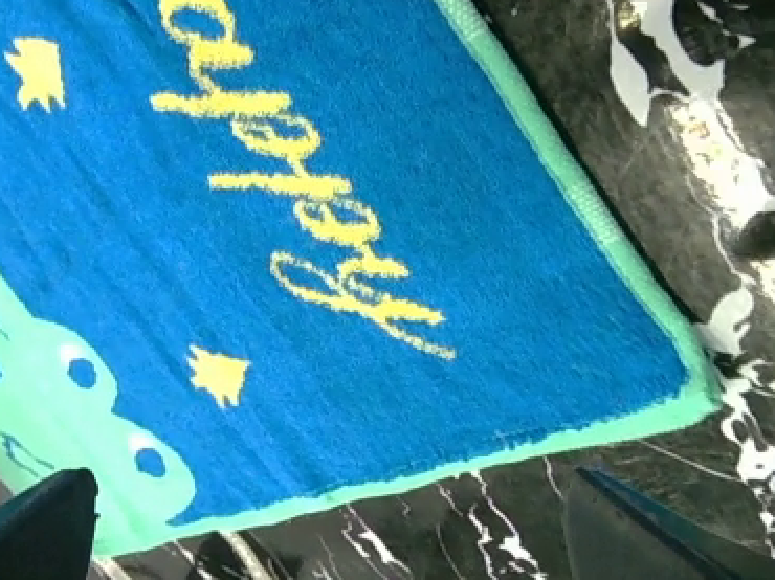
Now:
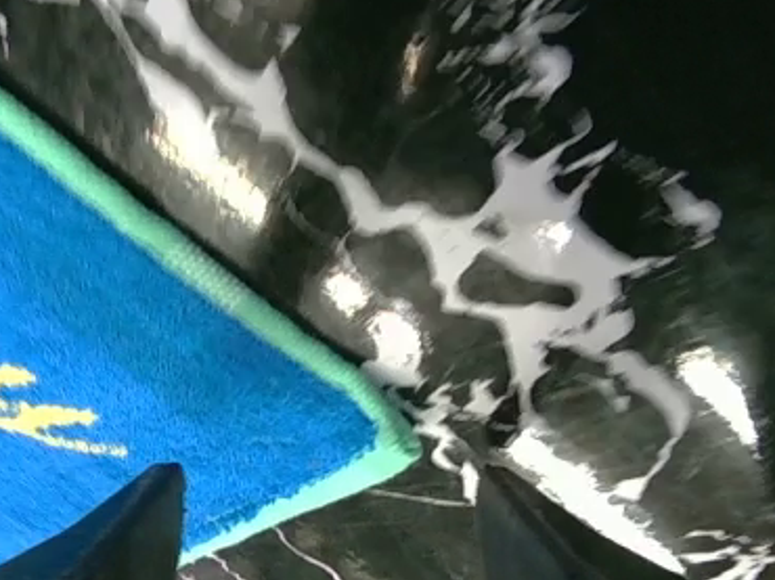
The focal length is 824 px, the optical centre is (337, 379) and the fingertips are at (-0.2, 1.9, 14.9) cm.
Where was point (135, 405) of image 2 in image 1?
[481, 314]
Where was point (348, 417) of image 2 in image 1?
[665, 362]
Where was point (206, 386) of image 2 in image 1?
[552, 308]
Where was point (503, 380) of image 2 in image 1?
out of view
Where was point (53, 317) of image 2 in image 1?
[449, 224]
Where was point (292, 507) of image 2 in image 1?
[577, 440]
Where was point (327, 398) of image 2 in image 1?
[653, 341]
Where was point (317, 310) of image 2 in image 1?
[674, 266]
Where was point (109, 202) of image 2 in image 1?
[542, 138]
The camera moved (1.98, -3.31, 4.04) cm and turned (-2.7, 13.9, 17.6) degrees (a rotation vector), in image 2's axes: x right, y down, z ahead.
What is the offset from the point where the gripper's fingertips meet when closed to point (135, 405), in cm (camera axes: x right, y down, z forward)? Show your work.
Same point in image 1: (481, 314)
Lens distortion: small
Corrected for the turn = (481, 314) rotated by (2.7, -13.9, -17.6) degrees = (251, 266)
Disparity in y = 266 - 405 = -139 px
Pixels from centre = 266 - 379 = -113 px
Depth = (focal length · move down - pixels from centre · move ahead) / disparity = (824 · (-3.31) - (-113) · 4.04) / (-139) = (-2727.44 - (-456.52)) / (-139) = -2270.92 / (-139) = 16.3 cm
Right of the camera = (x - centre x) · depth / focal length = (135 - 337) · 16.3 / 824 = -4.0 cm
Down from the camera = (y - centre y) · depth / focal length = (405 - 379) · 16.3 / 824 = 0.5 cm
From the fingertips = (right, down, depth) - fingertips = (-4.0, 0.5, 16.3) - (-0.2, 1.9, 14.9) = (-3.8, -1.4, 1.4) cm
Between the fingers? no
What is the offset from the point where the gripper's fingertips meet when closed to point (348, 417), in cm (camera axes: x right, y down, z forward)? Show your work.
Same point in image 1: (665, 362)
Lens distortion: small
Corrected for the turn = (665, 362) rotated by (2.7, -13.9, -17.6) degrees = (429, 262)
Disparity in y = 262 - 417 = -155 px
Pixels from centre = 262 - 379 = -117 px
Depth = (focal length · move down - pixels from centre · move ahead) / disparity = (824 · (-3.31) - (-117) · 4.04) / (-155) = (-2727.44 - (-472.68)) / (-155) = -2254.76 / (-155) = 14.5 cm
Right of the camera = (x - centre x) · depth / focal length = (348 - 337) · 14.5 / 824 = 0.2 cm
Down from the camera = (y - centre y) · depth / focal length = (417 - 379) · 14.5 / 824 = 0.7 cm
From the fingertips = (right, down, depth) - fingertips = (0.2, 0.7, 14.5) - (-0.2, 1.9, 14.9) = (0.4, -1.2, -0.4) cm
Between the fingers? maybe
